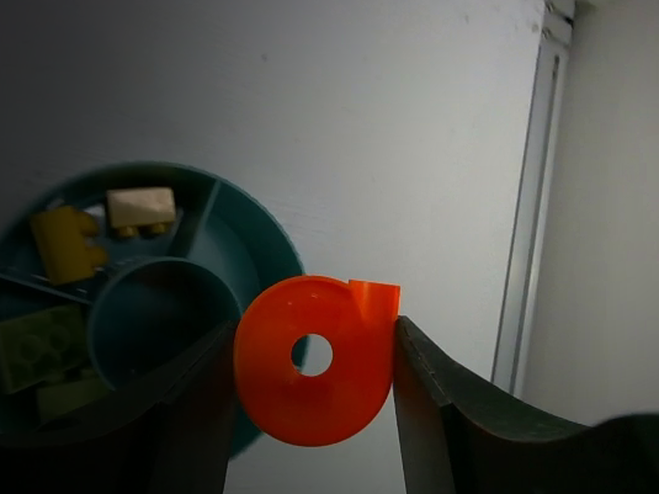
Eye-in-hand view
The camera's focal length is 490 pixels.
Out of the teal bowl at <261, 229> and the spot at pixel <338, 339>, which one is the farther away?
the teal bowl at <261, 229>
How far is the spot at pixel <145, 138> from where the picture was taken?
roughly 0.307m
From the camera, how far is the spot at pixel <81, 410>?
roughly 0.080m
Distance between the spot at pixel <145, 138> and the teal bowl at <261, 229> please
roughly 0.110m
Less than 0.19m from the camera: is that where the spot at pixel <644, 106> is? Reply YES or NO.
NO
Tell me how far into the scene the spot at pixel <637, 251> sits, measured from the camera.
roughly 0.437m
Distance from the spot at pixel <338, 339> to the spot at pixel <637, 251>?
roughly 0.411m
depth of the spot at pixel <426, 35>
roughly 0.416m
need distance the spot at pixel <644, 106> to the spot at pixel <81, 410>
roughly 0.539m
